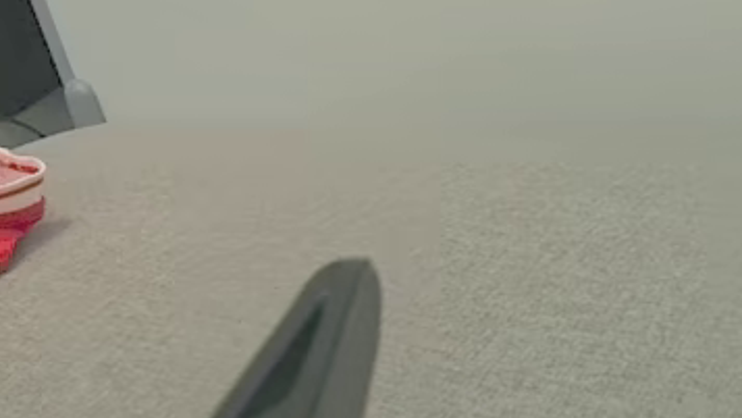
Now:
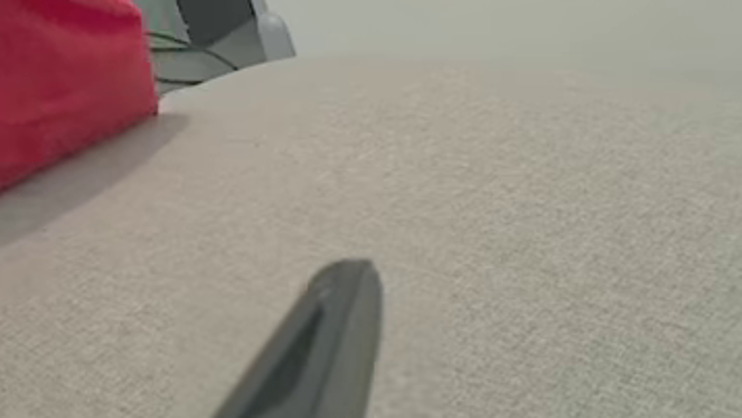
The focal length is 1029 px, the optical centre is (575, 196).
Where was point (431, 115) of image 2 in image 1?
[227, 174]
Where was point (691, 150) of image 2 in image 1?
[466, 194]
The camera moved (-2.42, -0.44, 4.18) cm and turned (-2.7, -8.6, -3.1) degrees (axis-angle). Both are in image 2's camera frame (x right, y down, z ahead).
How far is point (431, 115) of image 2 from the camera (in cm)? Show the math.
In image 1: (227, 174)
Lens distortion: small
Without the rotation = (227, 174) rotated by (2.7, 8.6, 3.1) degrees = (394, 113)
Parallax in x = 394 - 431 = -37 px
Pixels from centre = 394 - 575 = -181 px
Depth = (focal length * move right - pixels from centre * move ahead) / parallax = (1029 * (-2.42) - (-181) * 4.18) / (-37) = (-2490.18 - (-756.58)) / (-37) = -1733.6 / (-37) = 46.9 cm
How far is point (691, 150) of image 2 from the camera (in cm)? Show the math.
In image 1: (466, 194)
Lens distortion: small
Without the rotation = (466, 194) rotated by (2.7, 8.6, 3.1) degrees = (622, 144)
Parallax in x = 622 - 691 = -69 px
Pixels from centre = 622 - 575 = 47 px
Depth = (focal length * move right - pixels from centre * move ahead) / parallax = (1029 * (-2.42) - 47 * 4.18) / (-69) = (-2490.18 - 196.46) / (-69) = -2686.64 / (-69) = 38.9 cm
